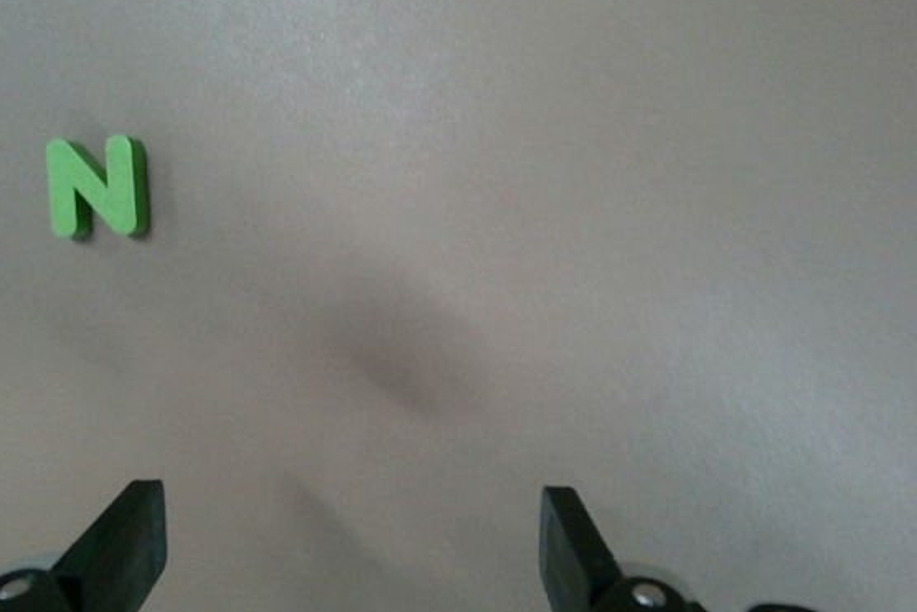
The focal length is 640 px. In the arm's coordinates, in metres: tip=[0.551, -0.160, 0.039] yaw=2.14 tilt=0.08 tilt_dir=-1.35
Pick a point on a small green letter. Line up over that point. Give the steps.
Small green letter: at (83, 188)
Spot straight below the gripper: (374, 455)
Offset right in the image ≈ -0.090 m
Offset up in the image ≈ 0.089 m
Image right, in the arm's axes = (cos(yaw), sin(yaw)) = (cos(2.14), sin(2.14)) = (-0.539, 0.842)
Image up, in the arm's axes = (-sin(yaw), cos(yaw)) = (-0.842, -0.539)
Move = offset right × image right + offset up × image up = -0.090 × (-0.539, 0.842) + 0.089 × (-0.842, -0.539) = (-0.026, -0.124) m
New position = tip + move = (0.551, -0.160) + (-0.026, -0.124) = (0.525, -0.284) m
Length of the move = √((-0.026)² + (-0.124)²) = 0.127 m
Lined up before the move (within 0.02 m)? 0.127 ≥ 0.02, so no
